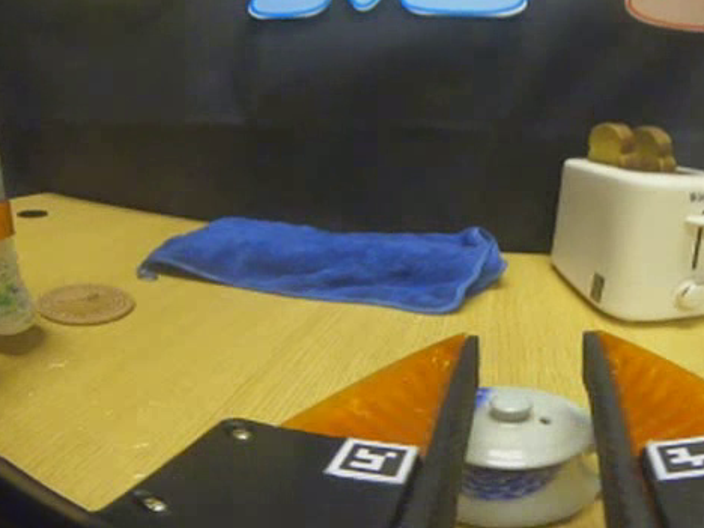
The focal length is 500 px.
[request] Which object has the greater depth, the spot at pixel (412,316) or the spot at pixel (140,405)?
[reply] spot at pixel (412,316)
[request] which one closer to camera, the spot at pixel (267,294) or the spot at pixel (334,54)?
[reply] spot at pixel (267,294)
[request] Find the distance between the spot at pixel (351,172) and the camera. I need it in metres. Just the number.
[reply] 0.618
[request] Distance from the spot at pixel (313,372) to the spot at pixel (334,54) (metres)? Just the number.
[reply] 0.462
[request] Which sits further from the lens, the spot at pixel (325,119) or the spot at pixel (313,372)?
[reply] spot at pixel (325,119)
